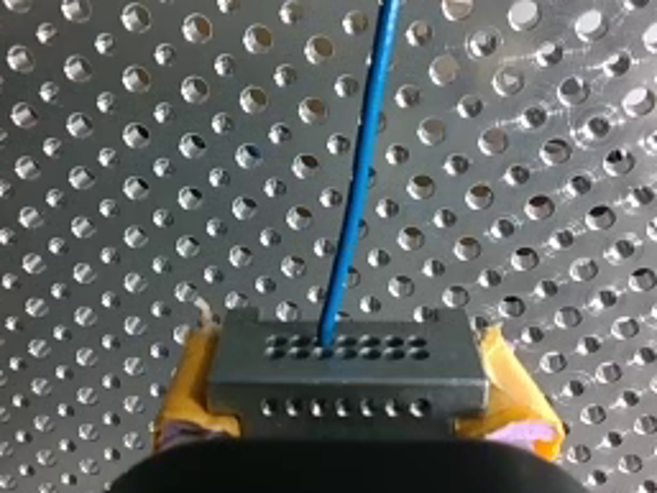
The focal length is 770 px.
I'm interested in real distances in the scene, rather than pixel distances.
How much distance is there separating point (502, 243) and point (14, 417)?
22.4 cm

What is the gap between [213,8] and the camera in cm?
24.4

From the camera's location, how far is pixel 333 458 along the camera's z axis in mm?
79

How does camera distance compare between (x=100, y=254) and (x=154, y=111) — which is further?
(x=100, y=254)

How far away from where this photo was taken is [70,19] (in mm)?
253

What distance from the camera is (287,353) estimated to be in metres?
0.118

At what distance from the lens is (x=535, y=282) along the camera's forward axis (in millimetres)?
271

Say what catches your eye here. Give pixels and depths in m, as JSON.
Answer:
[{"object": "dark grey connector", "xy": [346, 366], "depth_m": 0.114}]

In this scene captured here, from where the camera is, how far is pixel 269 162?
0.265 metres

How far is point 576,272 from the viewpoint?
26.9 centimetres

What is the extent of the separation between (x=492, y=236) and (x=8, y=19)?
0.581ft

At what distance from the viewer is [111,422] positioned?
1.094ft

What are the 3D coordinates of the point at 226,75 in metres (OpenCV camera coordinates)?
(-0.034, -0.056, 0.253)

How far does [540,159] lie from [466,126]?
2.7cm

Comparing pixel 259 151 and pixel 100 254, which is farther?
pixel 100 254

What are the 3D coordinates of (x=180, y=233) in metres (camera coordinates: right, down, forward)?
(-0.055, -0.005, 0.284)

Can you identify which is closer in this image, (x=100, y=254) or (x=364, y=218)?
(x=364, y=218)

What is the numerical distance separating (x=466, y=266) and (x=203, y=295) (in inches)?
3.95
